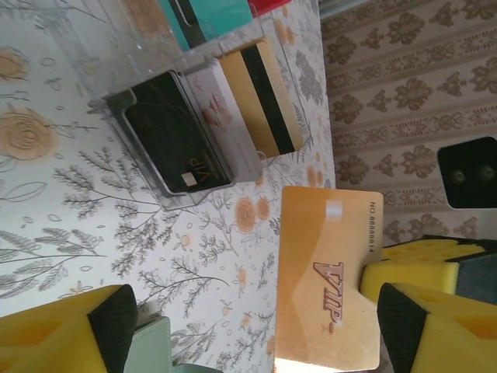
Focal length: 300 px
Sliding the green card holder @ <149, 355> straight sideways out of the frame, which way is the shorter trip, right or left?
left

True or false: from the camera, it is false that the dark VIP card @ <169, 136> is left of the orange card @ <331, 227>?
false

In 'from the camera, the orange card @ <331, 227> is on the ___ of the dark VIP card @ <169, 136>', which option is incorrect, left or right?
left

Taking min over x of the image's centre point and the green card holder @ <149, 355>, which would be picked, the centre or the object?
the object

